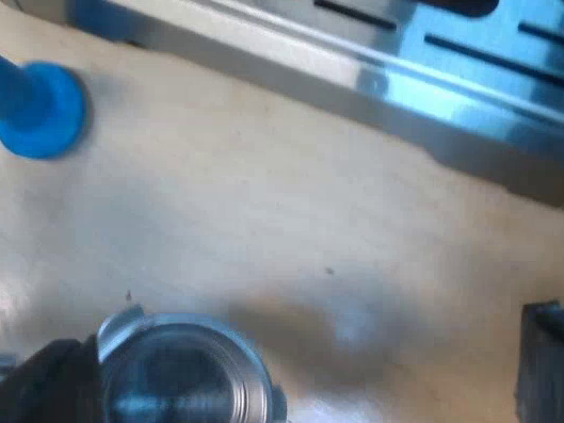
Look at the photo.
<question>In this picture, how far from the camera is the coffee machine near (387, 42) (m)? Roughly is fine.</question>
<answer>The z-distance from the camera to the coffee machine near (387, 42) is 0.27 meters.</answer>
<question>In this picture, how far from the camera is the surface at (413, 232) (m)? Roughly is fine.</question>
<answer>The z-distance from the camera to the surface at (413, 232) is 0.31 meters.</answer>
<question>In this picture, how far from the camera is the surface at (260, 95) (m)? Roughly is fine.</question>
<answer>The z-distance from the camera to the surface at (260, 95) is 0.34 meters.</answer>
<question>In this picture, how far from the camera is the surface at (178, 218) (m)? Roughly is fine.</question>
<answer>The z-distance from the camera to the surface at (178, 218) is 0.33 meters.</answer>
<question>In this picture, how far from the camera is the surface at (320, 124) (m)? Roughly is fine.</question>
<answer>The z-distance from the camera to the surface at (320, 124) is 0.33 meters.</answer>
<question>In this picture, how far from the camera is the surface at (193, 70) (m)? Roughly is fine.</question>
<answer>The z-distance from the camera to the surface at (193, 70) is 0.34 meters.</answer>
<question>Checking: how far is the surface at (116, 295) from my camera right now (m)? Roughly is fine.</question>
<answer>Seen from the camera, the surface at (116, 295) lies at a depth of 0.33 meters.</answer>
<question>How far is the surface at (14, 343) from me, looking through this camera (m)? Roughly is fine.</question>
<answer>The distance between the lens and the surface at (14, 343) is 0.34 meters.</answer>
